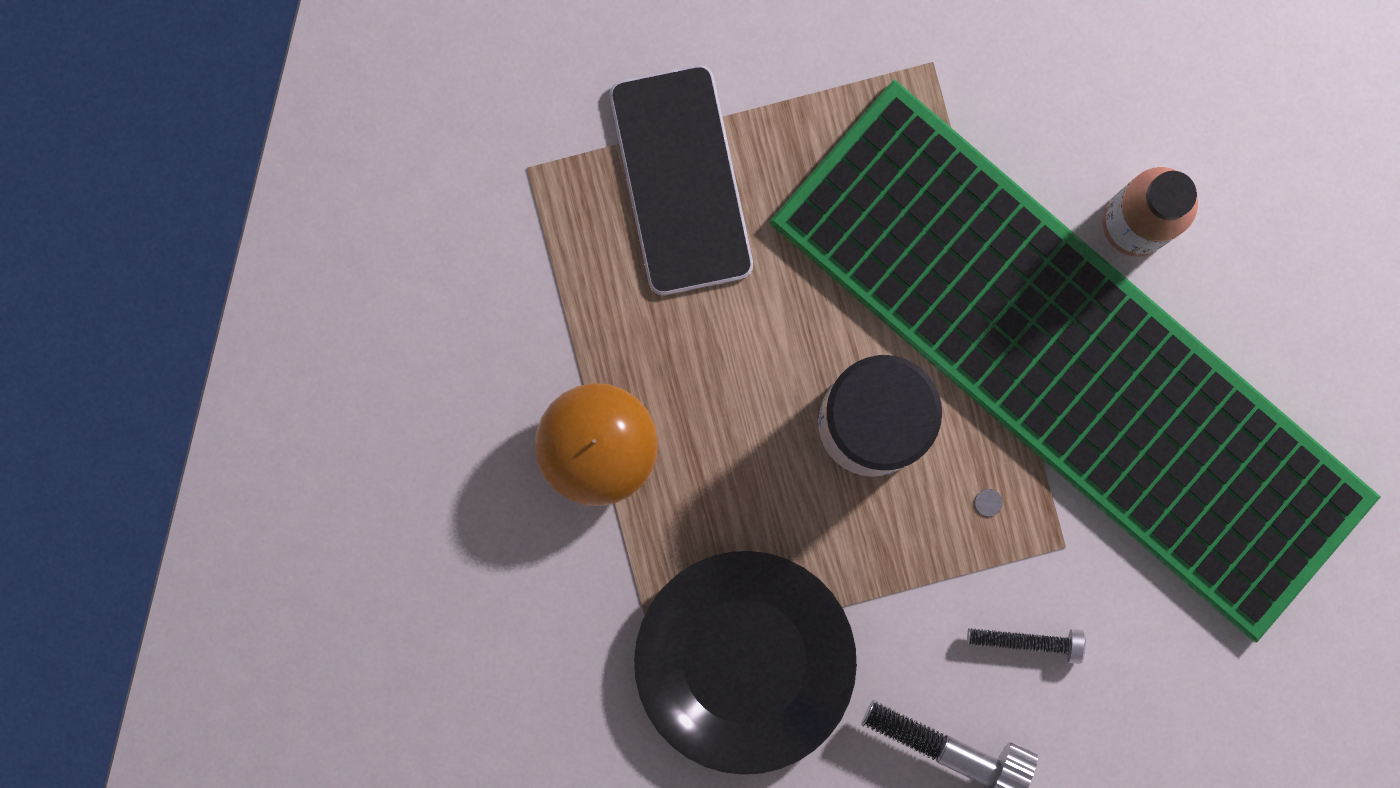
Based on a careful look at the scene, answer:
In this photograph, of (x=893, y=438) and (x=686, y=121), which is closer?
(x=893, y=438)

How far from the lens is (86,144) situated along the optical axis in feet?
8.488

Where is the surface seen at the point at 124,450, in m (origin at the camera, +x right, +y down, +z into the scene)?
(-0.578, 0.057, 2.566)

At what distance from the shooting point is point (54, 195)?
258.3cm

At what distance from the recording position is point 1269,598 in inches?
67.61

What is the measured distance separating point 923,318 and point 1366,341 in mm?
305

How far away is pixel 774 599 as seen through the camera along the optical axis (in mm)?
1723

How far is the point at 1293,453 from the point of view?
1.724 metres

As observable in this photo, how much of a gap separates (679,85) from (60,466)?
1.070 metres

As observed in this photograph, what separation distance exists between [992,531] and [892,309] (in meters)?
0.165

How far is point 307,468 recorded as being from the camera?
1.735 meters

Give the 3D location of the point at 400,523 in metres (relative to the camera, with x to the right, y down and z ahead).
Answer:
(-0.203, 0.088, 1.733)

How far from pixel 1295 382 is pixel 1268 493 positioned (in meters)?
0.082

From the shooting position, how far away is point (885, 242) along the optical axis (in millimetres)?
1730

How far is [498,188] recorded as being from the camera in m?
1.749

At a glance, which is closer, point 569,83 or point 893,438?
point 893,438
